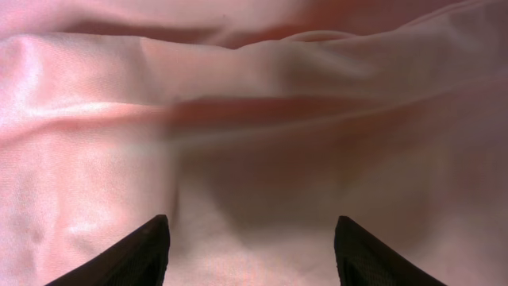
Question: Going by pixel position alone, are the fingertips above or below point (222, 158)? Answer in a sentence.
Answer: In the photo, the fingertips are below point (222, 158).

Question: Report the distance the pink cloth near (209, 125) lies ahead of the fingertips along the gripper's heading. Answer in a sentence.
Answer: Projected onto the approach axis, the distance from the fingertips to the pink cloth near (209, 125) comes to 0.029 m.

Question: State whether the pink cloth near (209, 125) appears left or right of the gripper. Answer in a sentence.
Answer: Measured against the claw, the pink cloth near (209, 125) lies left.

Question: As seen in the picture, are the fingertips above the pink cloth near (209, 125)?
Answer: No.

